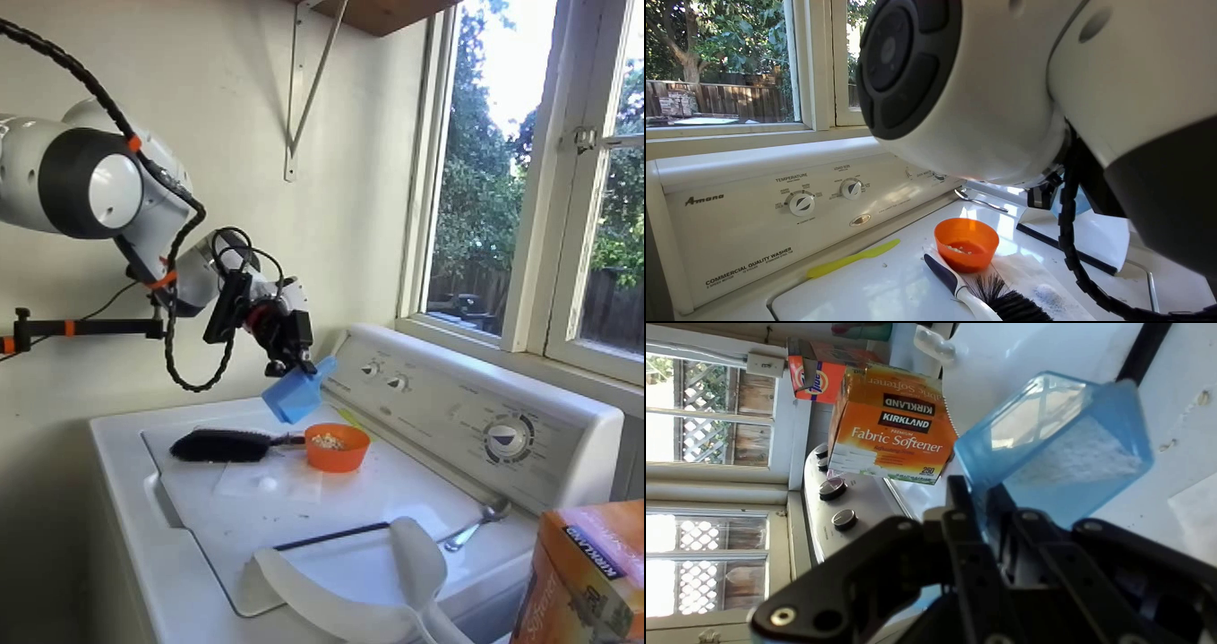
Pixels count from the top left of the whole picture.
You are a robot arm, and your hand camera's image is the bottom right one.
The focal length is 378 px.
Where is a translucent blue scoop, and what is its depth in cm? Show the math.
Location: (1078, 484)
Endpoints: (967, 480), (1143, 420)
Apparent span = √((1143 - 967)² + (480 - 420)²) = 186 px
True span ≈ 7.3 cm
Depth = focal length × true span / apparent span = 378 × 7.3 / 186 = 14.8 cm
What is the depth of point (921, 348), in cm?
53.4
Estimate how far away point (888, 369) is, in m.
0.579
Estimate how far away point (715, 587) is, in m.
1.148
